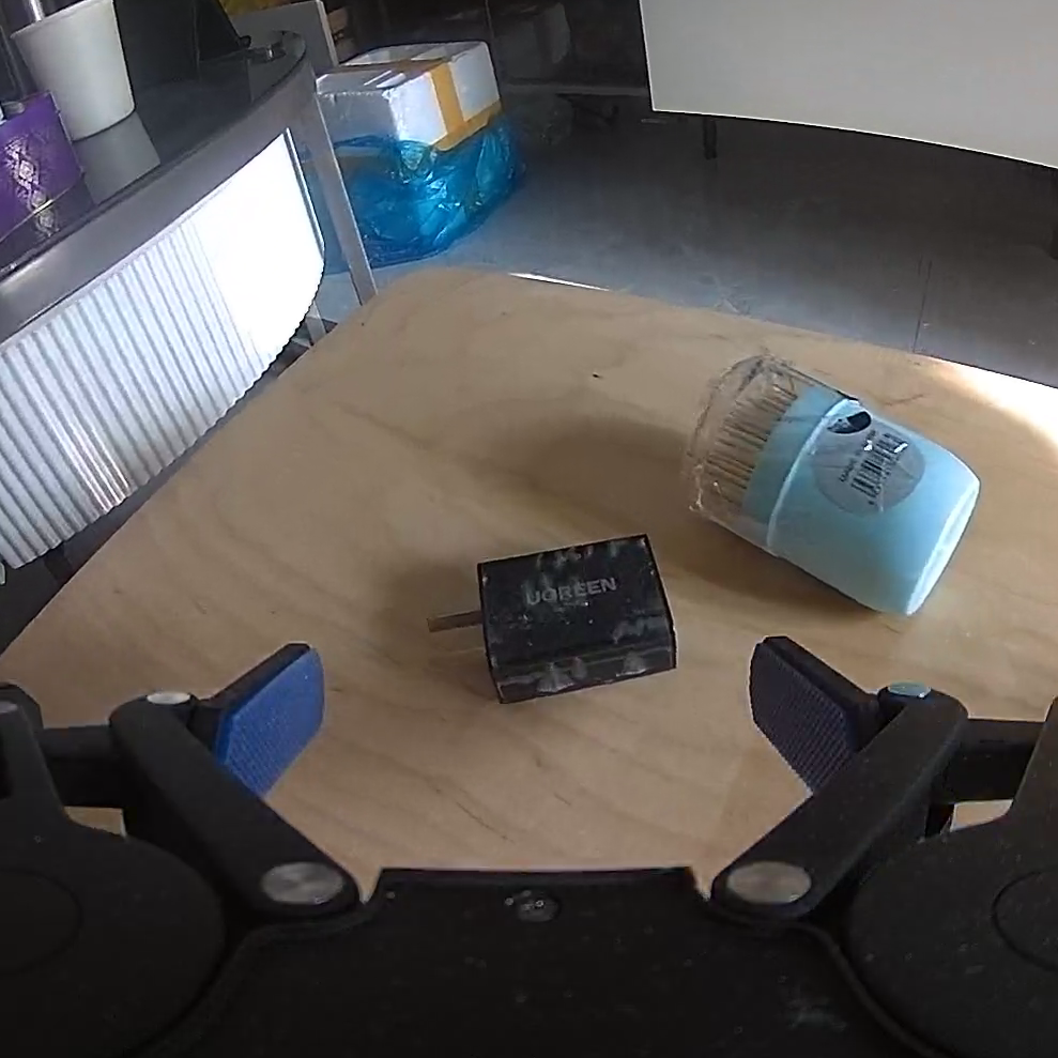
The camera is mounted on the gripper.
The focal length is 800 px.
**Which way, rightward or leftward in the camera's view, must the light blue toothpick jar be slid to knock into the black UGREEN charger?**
leftward

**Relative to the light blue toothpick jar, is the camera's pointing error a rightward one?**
no

